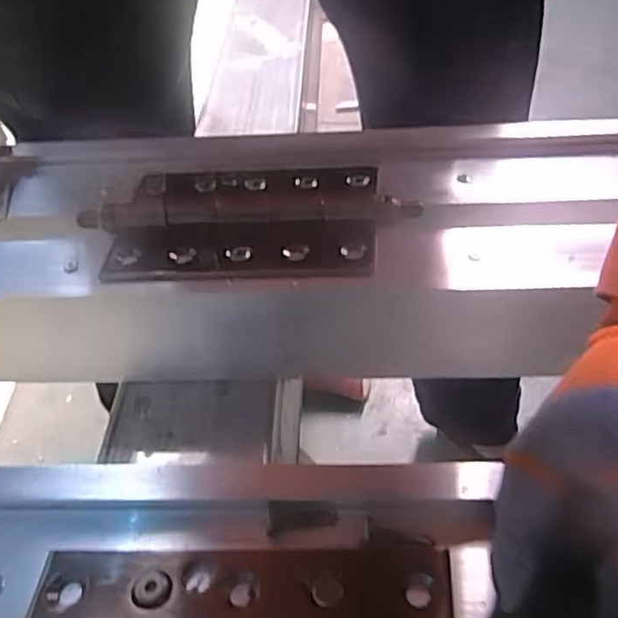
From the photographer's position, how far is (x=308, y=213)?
36.8 cm

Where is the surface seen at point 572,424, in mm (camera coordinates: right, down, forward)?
(79, 35, 182)

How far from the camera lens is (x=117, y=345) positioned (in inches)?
15.73

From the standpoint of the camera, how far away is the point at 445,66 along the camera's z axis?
510 millimetres

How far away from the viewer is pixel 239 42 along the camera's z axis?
760 millimetres

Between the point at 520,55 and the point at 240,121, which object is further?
the point at 240,121

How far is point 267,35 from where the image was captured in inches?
31.40

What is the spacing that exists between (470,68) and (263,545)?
41.5 cm

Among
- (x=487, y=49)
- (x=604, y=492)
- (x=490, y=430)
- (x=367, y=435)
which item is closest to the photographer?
(x=604, y=492)

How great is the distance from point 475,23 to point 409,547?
42.1 cm

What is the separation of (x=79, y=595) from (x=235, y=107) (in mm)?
512

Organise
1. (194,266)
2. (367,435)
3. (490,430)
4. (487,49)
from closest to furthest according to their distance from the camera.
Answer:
(194,266) < (487,49) < (490,430) < (367,435)

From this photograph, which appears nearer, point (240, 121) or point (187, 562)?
point (187, 562)

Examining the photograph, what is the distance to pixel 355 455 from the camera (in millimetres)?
948

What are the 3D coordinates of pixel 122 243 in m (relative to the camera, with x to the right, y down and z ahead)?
(-0.103, -0.035, 0.372)

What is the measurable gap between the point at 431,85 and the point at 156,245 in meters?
0.27

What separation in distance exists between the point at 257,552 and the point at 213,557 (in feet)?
0.05

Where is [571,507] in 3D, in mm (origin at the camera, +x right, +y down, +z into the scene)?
(76, 57, 172)

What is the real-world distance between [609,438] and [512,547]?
45 millimetres

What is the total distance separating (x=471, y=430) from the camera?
0.85 metres

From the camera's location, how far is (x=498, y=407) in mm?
834

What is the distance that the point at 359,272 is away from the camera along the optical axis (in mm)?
333

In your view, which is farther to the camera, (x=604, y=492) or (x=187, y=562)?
(x=187, y=562)
